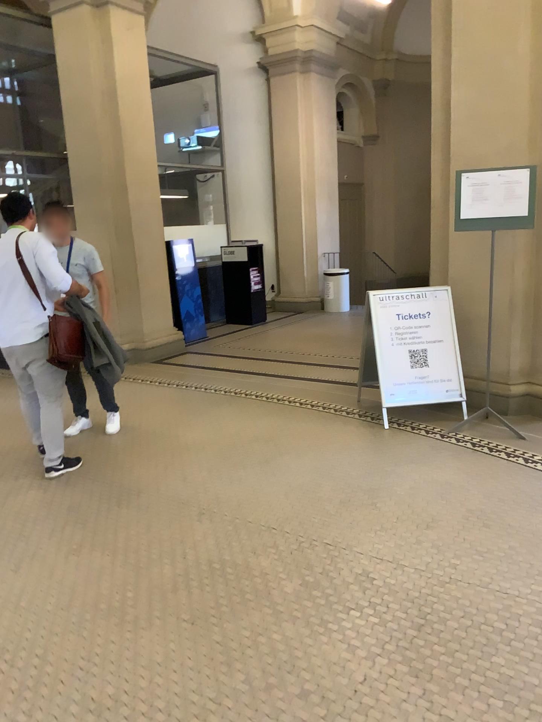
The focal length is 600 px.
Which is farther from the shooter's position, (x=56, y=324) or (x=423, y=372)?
(x=423, y=372)

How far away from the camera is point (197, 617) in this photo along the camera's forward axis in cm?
243

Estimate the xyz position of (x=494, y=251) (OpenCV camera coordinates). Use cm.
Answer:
(168, -82, 455)

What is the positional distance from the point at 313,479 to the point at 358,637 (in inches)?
56.9

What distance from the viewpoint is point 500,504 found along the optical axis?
126 inches

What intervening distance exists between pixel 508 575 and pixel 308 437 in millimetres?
1991

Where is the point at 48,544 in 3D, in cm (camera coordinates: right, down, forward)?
(-114, 95, 307)

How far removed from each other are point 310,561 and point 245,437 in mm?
1740

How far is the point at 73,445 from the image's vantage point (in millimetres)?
4406

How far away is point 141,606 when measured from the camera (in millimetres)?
2521

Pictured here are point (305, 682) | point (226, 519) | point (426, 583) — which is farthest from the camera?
point (226, 519)

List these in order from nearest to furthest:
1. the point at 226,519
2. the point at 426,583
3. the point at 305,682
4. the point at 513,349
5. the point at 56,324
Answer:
1. the point at 305,682
2. the point at 426,583
3. the point at 226,519
4. the point at 56,324
5. the point at 513,349

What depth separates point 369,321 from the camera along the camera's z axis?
15.8 ft

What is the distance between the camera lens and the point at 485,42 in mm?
4219

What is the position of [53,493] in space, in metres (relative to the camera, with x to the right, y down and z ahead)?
(-1.33, 0.82, 3.67)

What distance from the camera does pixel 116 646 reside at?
7.50 ft

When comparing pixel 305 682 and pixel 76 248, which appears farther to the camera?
pixel 76 248

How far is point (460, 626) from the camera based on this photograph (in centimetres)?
229

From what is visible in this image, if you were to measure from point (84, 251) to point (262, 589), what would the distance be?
251 centimetres

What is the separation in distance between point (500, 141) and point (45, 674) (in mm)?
4237

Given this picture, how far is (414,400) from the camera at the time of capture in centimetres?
451

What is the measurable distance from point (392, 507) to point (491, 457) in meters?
0.99
